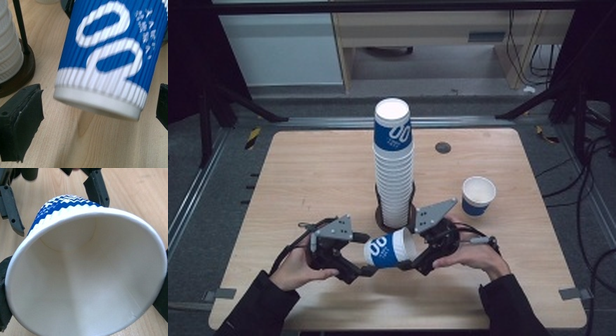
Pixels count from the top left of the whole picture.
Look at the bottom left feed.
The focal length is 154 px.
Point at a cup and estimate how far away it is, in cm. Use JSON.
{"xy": [86, 274], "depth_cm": 10.2}
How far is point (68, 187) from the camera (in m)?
0.33
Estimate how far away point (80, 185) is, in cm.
33.2
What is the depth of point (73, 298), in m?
0.10
